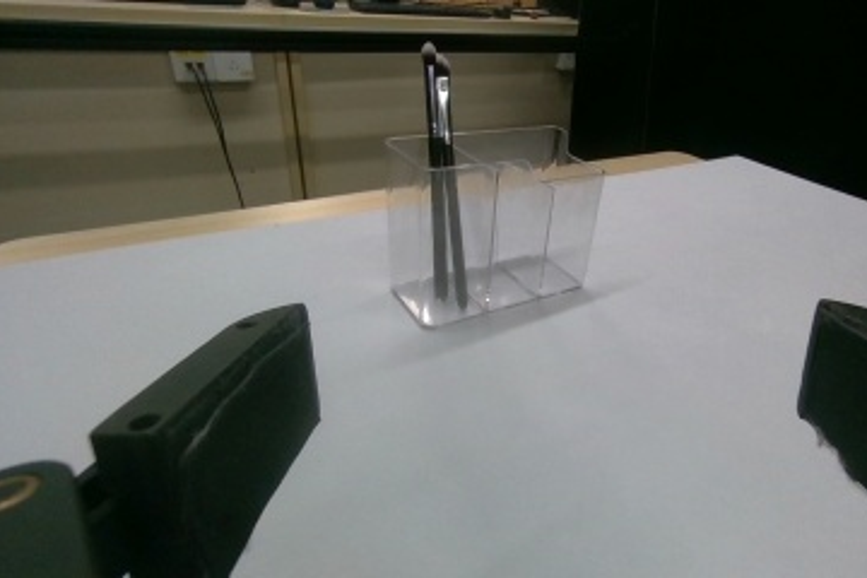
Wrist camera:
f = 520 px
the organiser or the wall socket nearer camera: the organiser
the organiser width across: 0.13 m
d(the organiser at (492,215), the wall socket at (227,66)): 1.25 m
